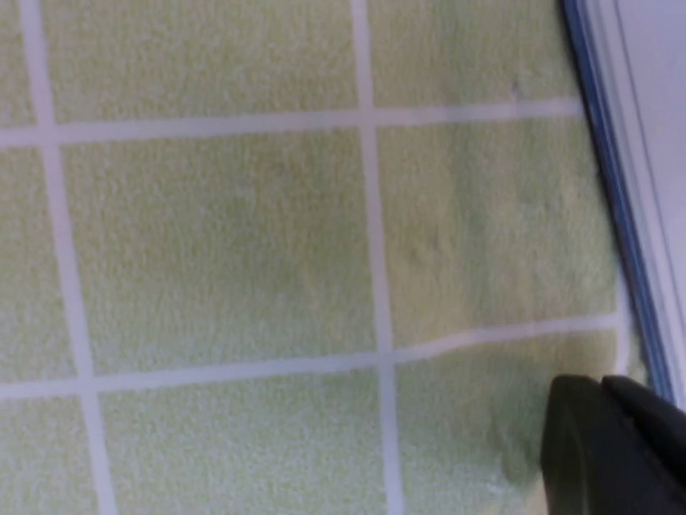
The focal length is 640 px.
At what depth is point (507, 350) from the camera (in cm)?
12.7

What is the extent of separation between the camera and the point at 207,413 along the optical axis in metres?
0.116

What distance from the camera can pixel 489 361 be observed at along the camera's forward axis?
127 millimetres

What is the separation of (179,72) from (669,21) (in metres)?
0.092

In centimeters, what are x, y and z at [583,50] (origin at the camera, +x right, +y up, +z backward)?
(4.5, 3.9, -12.2)

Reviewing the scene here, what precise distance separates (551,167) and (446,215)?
2.2cm

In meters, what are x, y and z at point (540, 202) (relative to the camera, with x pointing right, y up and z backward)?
(0.038, 0.011, -0.125)

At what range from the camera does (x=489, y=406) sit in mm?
128

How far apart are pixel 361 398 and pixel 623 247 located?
0.060 m

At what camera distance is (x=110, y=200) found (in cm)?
10.6

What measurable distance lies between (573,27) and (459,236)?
44 millimetres

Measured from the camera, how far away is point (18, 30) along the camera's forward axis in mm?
108

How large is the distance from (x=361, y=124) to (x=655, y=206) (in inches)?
2.40

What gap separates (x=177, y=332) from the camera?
4.37 inches

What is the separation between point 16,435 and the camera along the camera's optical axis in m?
0.117

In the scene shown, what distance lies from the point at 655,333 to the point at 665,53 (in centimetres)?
5.5

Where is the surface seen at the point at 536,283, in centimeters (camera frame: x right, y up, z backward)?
(3.8, -0.5, -12.6)

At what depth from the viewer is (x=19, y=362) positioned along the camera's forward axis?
114 mm
